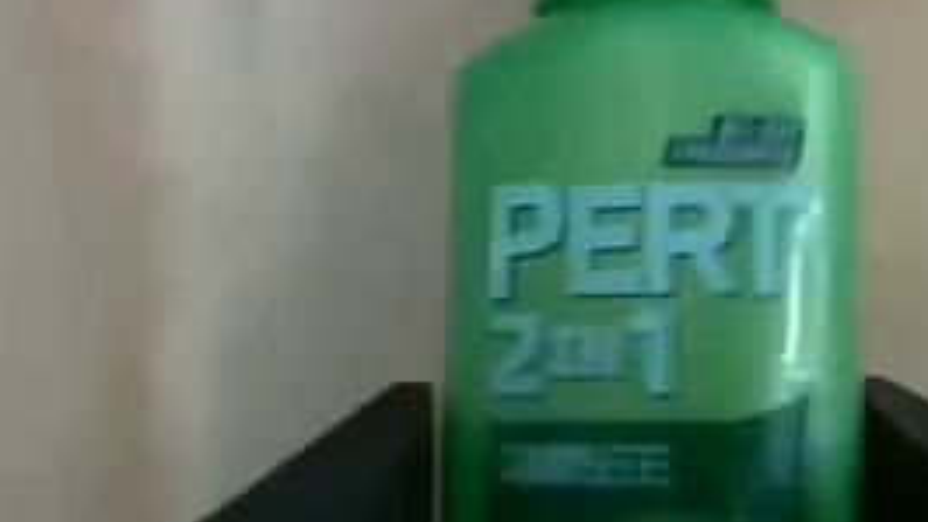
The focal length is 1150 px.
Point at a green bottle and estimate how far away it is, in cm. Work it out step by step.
Location: (653, 341)
Edge pixels: (451, 347), (857, 357)
Apparent size = sqrt((857 - 451)^2 + (357 - 347)^2) = 406 px
Real size: about 3.1 cm
Distance from the camera = focal length * real size / apparent size = 1150 * 3.1 / 406 = 8.8 cm
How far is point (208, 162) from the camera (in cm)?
12.3
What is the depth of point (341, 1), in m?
0.124
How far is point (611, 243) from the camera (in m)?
0.087
